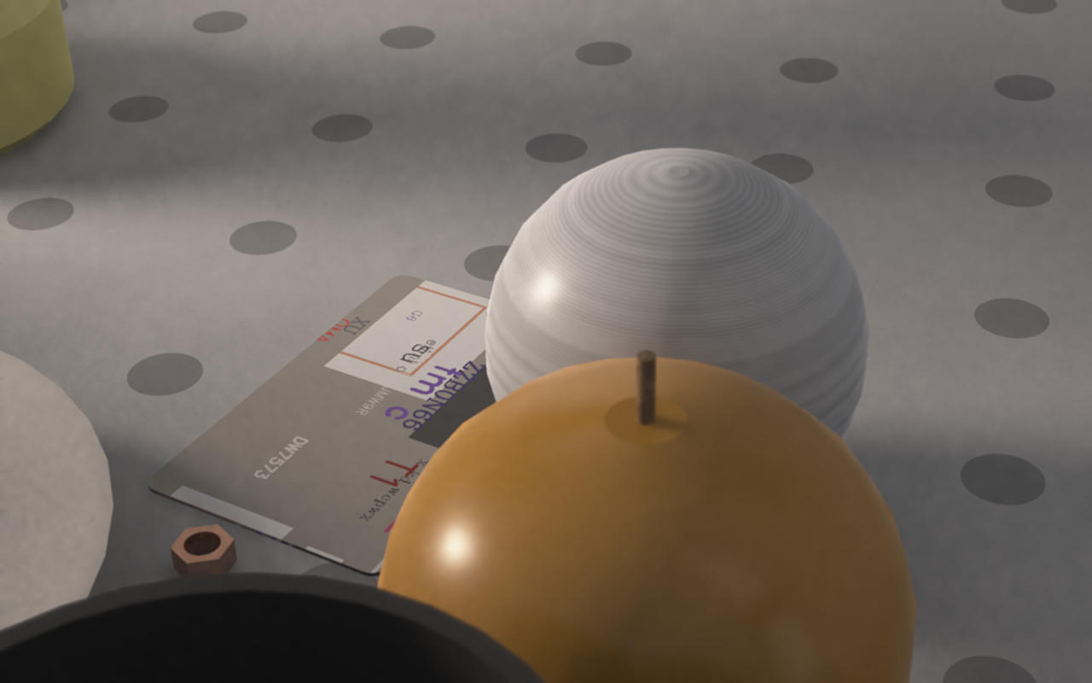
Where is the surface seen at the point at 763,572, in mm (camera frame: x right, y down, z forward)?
(27, 29, 225)

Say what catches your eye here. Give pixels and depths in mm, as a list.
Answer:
- card (344,426): 355 mm

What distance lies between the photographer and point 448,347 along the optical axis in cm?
37.8

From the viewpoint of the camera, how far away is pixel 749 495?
9.07 inches

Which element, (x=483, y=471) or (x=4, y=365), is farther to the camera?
(x=4, y=365)

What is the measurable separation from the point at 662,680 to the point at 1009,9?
34.3 cm

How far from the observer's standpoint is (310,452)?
34.9cm

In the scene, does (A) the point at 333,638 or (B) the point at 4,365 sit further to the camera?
(B) the point at 4,365

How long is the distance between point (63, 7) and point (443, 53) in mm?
118

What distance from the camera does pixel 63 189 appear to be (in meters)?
0.439

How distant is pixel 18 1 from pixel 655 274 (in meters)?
0.228

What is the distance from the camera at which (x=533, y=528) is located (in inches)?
9.02

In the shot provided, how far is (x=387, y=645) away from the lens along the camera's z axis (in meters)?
0.202

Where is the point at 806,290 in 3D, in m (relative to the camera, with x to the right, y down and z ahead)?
(0.042, -0.008, 0.293)

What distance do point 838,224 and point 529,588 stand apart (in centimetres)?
21.1

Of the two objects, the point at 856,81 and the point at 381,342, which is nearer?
the point at 381,342

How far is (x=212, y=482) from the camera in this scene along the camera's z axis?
342 mm

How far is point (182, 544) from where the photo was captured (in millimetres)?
320
